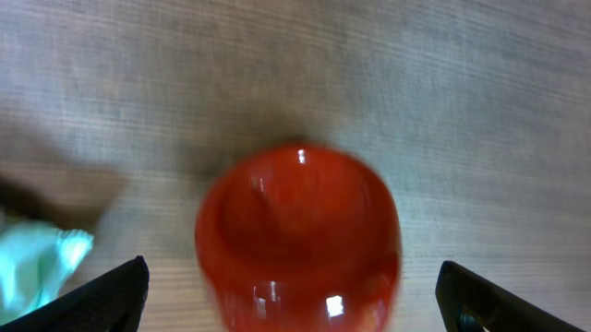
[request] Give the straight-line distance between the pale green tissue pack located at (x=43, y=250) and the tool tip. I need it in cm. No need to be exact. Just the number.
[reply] 8
